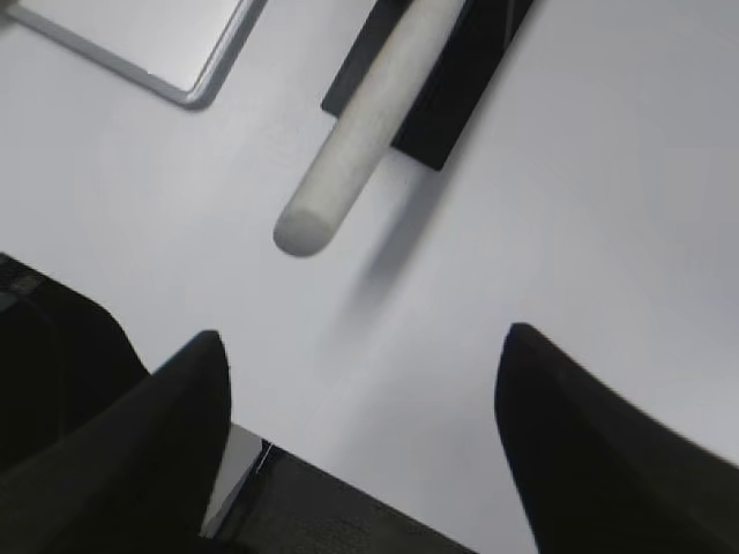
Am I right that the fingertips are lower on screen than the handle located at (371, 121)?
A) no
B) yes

B

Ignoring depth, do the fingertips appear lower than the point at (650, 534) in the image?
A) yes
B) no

B

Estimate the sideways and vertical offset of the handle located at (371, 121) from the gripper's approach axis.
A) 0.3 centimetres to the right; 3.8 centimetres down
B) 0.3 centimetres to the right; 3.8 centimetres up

B

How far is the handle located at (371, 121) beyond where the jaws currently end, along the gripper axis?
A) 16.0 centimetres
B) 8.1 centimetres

B

